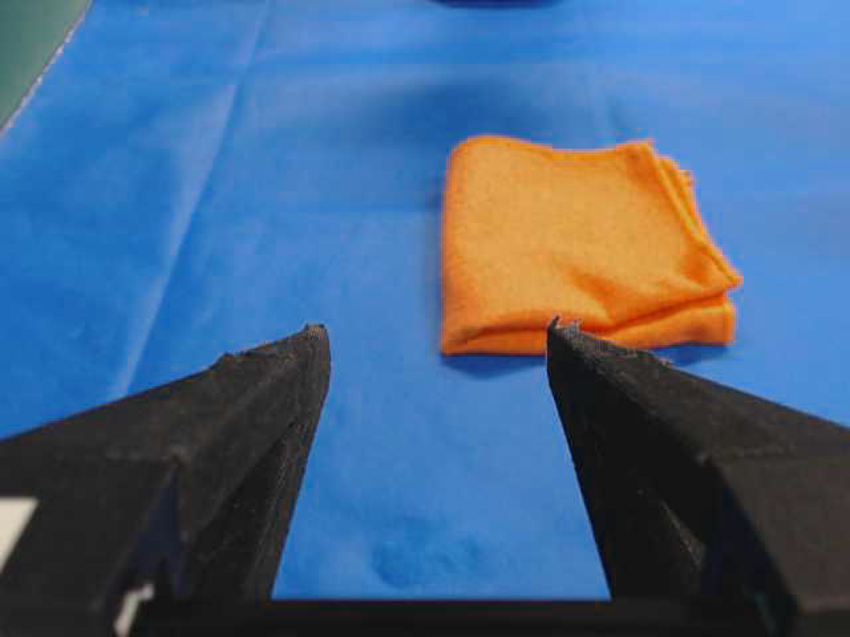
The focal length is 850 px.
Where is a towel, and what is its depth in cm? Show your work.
Location: (591, 238)
Edges: (442, 245), (715, 245)
Span in the image = 715 - 442 = 273 px
Real span ≈ 14.2 cm
Distance from the camera = focal length * real span / span in the image = 850 * 14.2 / 273 = 44.2 cm
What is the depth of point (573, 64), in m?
0.638
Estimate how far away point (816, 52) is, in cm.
62.8
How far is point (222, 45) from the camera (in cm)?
69.8
